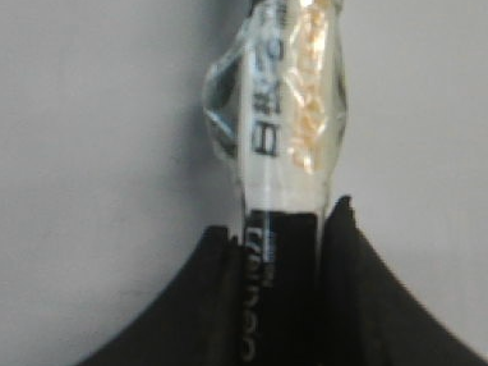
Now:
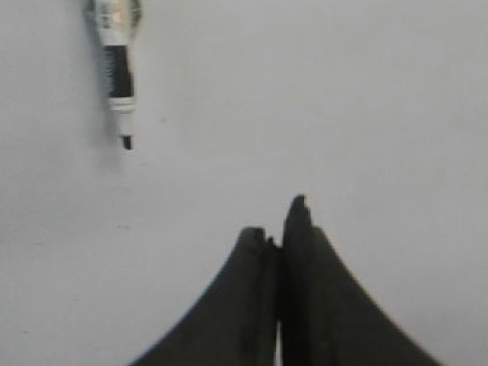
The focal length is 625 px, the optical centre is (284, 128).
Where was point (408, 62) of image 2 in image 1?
out of view
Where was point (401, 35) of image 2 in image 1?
out of view
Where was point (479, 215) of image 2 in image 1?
out of view
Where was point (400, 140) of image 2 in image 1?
out of view
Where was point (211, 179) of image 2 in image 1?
out of view
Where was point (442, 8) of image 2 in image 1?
out of view
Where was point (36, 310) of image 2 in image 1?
out of view
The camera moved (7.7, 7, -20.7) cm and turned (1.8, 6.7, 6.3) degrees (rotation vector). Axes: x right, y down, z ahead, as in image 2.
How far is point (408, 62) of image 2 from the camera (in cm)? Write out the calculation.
Same point in image 1: out of view, so can't triangulate
Estimated depth ≈ 40.2 cm
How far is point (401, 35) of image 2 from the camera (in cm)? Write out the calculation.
Same point in image 1: out of view, so can't triangulate
Estimated depth ≈ 39.6 cm
